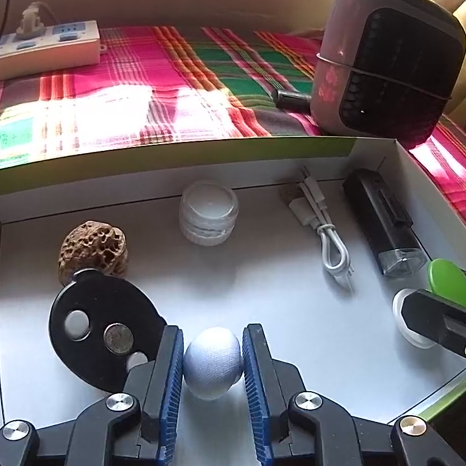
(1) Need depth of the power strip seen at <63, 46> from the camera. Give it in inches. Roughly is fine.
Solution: Roughly 10 in from the viewpoint.
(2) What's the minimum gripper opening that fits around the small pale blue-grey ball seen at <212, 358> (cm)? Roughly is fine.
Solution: About 2 cm.
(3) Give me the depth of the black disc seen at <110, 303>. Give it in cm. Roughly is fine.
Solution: 11 cm from the camera.
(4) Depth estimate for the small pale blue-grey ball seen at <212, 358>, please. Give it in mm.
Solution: About 105 mm from the camera.
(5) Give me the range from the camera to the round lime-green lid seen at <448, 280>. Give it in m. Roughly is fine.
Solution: Maybe 0.13 m.
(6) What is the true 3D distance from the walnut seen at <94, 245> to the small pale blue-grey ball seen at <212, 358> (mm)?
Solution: Roughly 58 mm in a straight line.
